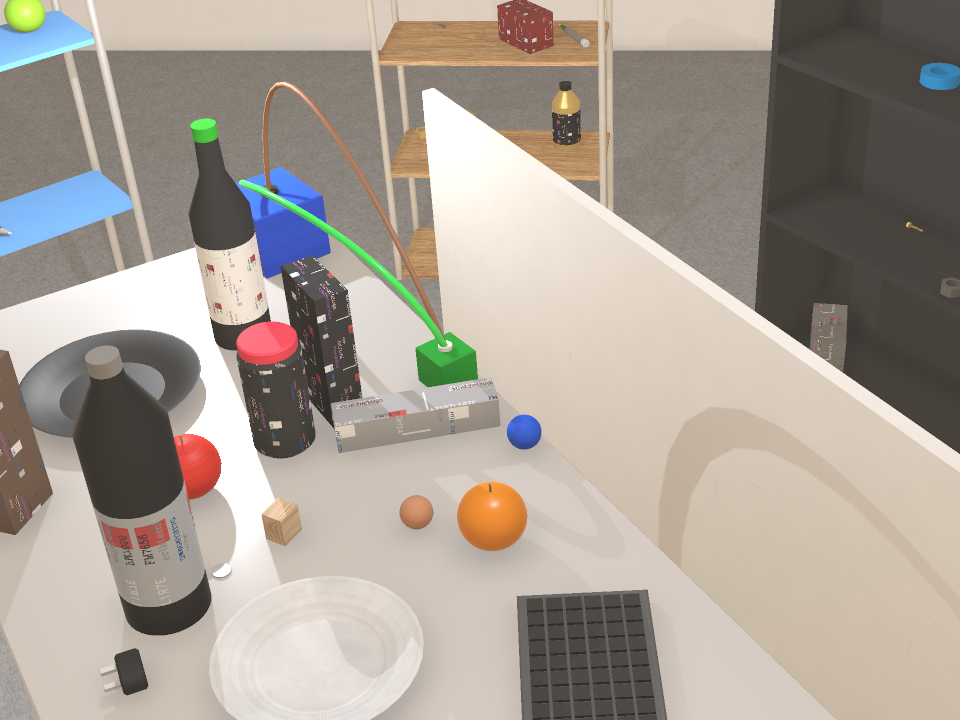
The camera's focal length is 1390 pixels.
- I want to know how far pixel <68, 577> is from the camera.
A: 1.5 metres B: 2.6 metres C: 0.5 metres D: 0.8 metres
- A
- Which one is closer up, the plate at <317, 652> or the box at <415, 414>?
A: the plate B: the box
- A
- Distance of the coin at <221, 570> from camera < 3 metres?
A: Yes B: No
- A
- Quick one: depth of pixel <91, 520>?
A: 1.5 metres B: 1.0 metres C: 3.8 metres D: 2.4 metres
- A
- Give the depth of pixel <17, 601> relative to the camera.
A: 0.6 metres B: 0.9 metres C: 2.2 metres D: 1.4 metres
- D
